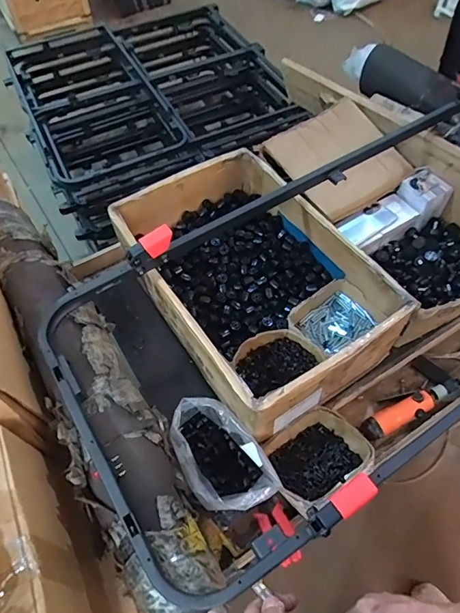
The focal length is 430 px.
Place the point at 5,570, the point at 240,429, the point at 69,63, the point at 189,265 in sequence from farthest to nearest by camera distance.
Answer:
the point at 69,63
the point at 189,265
the point at 240,429
the point at 5,570

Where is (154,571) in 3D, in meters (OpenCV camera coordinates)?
(-0.085, 0.299, 0.489)

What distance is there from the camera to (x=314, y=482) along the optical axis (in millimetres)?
718

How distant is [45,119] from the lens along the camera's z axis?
1.79 metres

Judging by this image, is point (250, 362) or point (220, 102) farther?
point (220, 102)

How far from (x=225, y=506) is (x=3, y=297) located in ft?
1.71

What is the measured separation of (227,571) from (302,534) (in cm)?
25.0

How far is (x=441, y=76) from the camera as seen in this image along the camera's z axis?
1137 mm

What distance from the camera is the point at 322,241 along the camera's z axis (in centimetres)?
87.8

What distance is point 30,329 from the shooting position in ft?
2.35

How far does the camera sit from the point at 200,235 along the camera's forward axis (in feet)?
3.16

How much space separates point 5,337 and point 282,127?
172.7cm

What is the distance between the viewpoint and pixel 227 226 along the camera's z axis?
3.239 feet

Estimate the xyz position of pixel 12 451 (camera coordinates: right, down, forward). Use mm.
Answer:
(-279, 186, 558)

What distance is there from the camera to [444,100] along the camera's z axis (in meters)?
1.04

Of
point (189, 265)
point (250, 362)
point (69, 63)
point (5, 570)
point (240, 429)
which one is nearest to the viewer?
point (5, 570)

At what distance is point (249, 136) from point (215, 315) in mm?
1629

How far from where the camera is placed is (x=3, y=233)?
2.741ft

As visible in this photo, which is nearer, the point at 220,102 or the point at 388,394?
the point at 388,394

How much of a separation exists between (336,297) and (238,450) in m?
0.37

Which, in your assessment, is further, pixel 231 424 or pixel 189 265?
pixel 189 265

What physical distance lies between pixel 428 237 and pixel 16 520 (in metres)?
0.91

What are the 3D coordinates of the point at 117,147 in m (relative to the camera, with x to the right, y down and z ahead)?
(-0.526, -0.747, 2.036)
